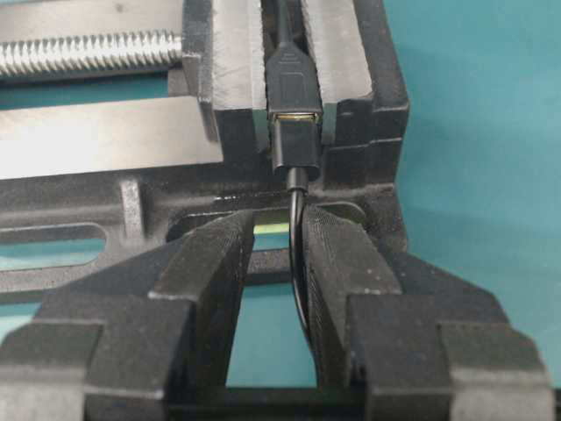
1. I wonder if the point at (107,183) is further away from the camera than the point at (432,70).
no
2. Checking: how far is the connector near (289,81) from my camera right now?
20.0 cm
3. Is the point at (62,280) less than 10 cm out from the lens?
no
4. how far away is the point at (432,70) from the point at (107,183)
18.1 cm
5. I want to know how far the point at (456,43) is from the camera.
31.2 cm
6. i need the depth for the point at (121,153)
22.0 cm
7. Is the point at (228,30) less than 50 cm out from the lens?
yes
